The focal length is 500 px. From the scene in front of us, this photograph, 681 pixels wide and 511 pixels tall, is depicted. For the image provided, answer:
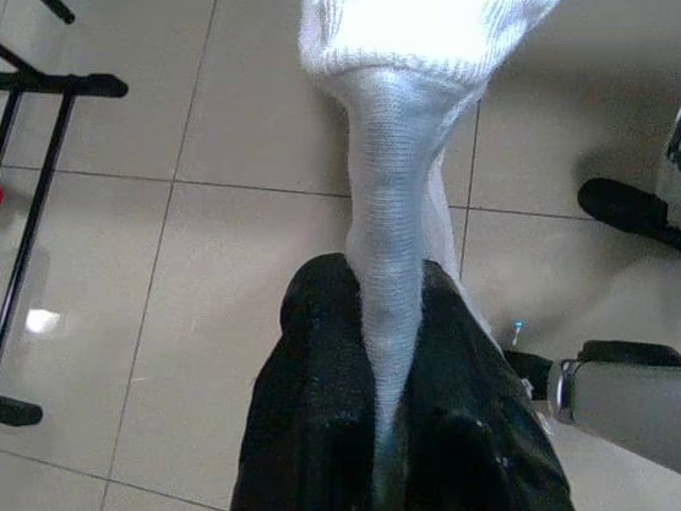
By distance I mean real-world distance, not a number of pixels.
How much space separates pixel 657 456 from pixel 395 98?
39.6 centimetres

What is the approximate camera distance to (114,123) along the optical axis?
3.201 ft

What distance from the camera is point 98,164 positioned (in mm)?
965

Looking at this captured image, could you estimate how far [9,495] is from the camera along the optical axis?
2.875ft

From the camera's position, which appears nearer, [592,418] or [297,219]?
[592,418]

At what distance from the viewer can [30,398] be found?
0.901 meters

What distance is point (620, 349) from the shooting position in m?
0.462

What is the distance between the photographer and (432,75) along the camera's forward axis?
0.186ft

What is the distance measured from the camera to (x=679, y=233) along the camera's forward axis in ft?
2.382

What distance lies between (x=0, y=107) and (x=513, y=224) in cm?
107.2

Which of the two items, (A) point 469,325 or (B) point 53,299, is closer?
(A) point 469,325

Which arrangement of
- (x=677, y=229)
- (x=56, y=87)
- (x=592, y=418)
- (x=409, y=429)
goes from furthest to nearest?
(x=56, y=87) → (x=677, y=229) → (x=592, y=418) → (x=409, y=429)

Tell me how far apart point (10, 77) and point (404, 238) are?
124.3 centimetres

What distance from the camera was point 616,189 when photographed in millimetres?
760

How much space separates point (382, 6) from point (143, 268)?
924 mm

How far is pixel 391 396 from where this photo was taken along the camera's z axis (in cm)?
6.3

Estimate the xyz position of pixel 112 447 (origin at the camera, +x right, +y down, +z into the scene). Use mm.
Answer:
(-396, 333, 857)

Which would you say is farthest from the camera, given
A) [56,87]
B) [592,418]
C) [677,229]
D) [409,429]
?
[56,87]

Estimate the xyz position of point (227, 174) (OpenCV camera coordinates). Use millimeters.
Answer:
(-209, -147, 905)

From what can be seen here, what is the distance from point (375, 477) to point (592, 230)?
0.815 meters

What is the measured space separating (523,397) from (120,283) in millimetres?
947

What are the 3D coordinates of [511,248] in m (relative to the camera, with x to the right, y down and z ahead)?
(0.269, -0.011, 0.795)

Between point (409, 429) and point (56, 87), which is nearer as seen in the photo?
point (409, 429)
